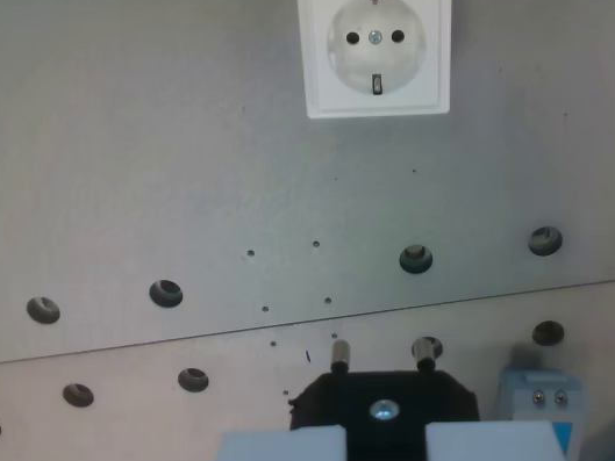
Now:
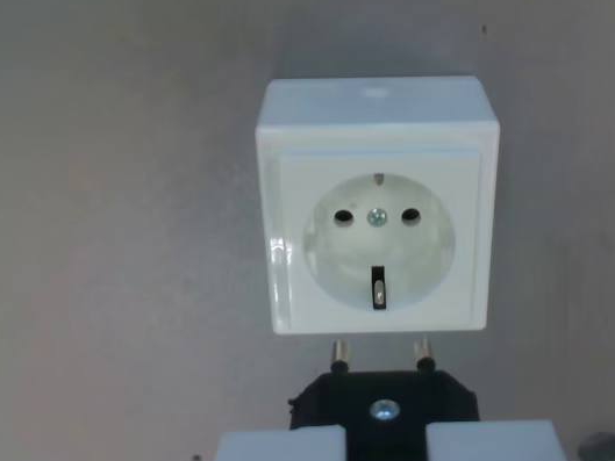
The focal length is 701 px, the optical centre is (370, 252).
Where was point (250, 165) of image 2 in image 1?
[287, 17]
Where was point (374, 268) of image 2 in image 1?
[374, 75]
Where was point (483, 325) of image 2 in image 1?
[446, 110]
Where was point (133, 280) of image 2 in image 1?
[206, 109]
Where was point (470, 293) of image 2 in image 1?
[437, 81]
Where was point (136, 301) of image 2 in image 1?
[208, 125]
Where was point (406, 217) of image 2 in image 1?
[395, 39]
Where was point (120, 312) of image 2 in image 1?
[196, 135]
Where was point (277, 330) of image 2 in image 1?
[310, 115]
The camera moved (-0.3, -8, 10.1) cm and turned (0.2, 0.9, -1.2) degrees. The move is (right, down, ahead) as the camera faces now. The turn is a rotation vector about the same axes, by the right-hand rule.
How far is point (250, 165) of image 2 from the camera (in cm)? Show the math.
Same point in image 1: (287, 17)
Lens distortion: small
With the camera's turn undone = (287, 17) rotated by (-0.2, -0.9, 1.2) degrees = (281, 17)
Shift in y = 17 − 165 = -148 px
Pixels from centre = 17 − 252 = -235 px
Depth = (focal length × move down − pixels from centre × move ahead) ÷ shift = (701 × (-8) − (-235) × 10.1) ÷ (-148) = (-5608 − (-2373.5)) ÷ (-148) = -3234.5 ÷ (-148) = 21.9 cm
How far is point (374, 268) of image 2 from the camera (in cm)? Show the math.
Same point in image 1: (374, 75)
Lens distortion: small
With the camera's turn undone = (374, 75) rotated by (-0.2, -0.9, 1.2) degrees = (367, 78)
Shift in y = 78 − 268 = -190 px
Pixels from centre = 78 − 252 = -174 px
Depth = (focal length × move down − pixels from centre × move ahead) ÷ shift = (701 × (-8) − (-174) × 10.1) ÷ (-190) = (-5608 − (-1757.4)) ÷ (-190) = -3850.6 ÷ (-190) = 20.3 cm
